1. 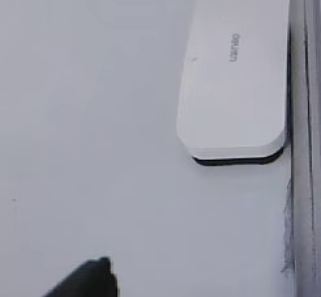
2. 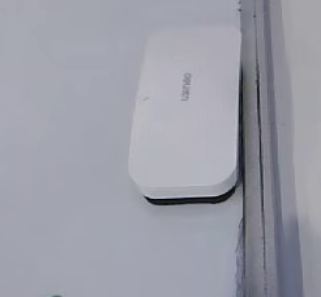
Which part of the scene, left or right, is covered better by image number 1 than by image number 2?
Left.
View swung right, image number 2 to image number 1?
No.
